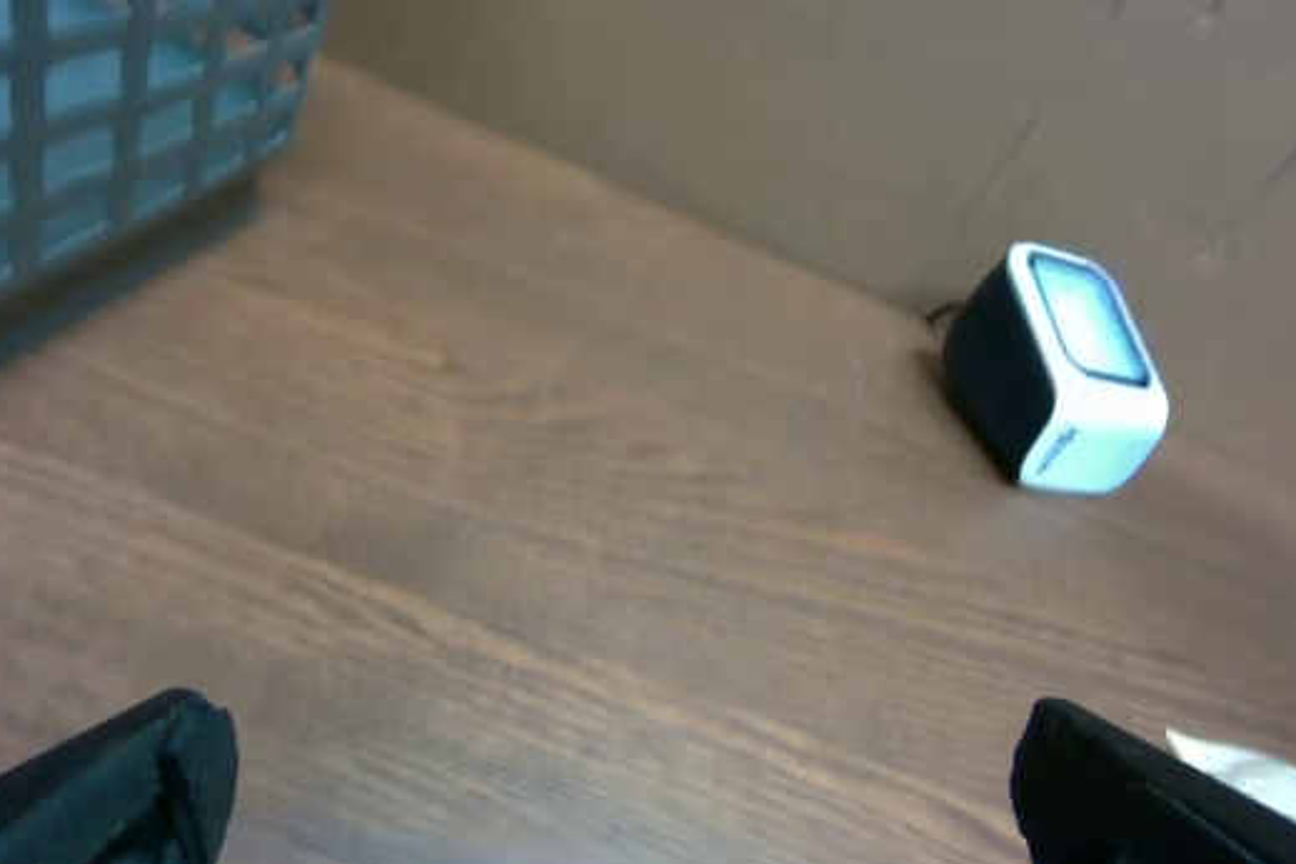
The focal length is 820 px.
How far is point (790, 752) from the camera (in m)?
0.261
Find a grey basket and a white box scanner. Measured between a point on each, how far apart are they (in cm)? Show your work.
Grey basket: pixel (36, 126), depth ≈ 20.2 cm
White box scanner: pixel (1057, 370), depth ≈ 41.7 cm
Offset in the image plane ≈ 37.8 cm
Depth offset = 41.7 - 20.2 = 21.5 cm
Distance = √(offset in the image plane² + depth offset²) = √(37.8² + 21.5²) = 43.5 cm
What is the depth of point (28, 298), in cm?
24.9
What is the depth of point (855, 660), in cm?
30.3
